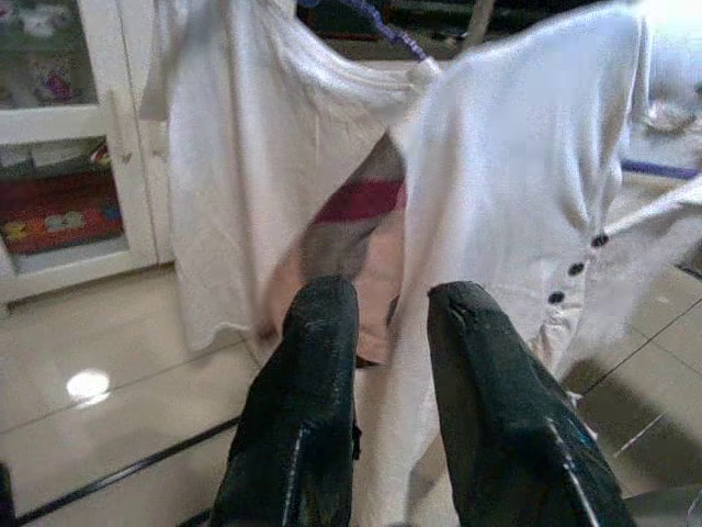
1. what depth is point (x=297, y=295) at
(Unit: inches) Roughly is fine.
Around 4 in
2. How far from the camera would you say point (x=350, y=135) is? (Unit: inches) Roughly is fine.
Around 18 in
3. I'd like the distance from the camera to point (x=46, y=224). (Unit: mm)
Around 1047 mm
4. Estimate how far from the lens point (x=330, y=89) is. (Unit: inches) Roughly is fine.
Around 18 in
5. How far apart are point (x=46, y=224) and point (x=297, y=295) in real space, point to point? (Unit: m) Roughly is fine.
Around 1.20 m
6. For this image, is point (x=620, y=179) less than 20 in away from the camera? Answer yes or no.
Yes
